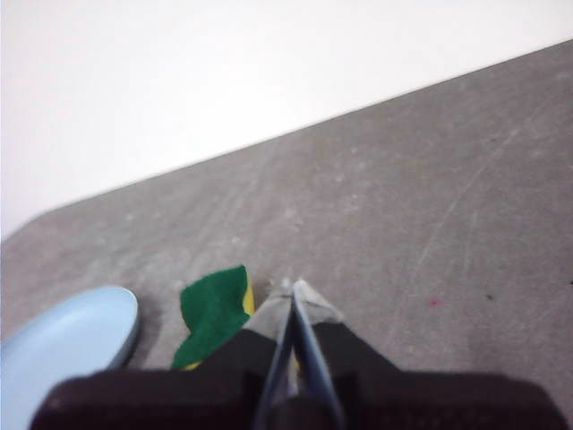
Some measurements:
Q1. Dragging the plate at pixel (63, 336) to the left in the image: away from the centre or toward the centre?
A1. away from the centre

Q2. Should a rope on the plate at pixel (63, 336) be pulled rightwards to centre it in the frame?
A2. yes

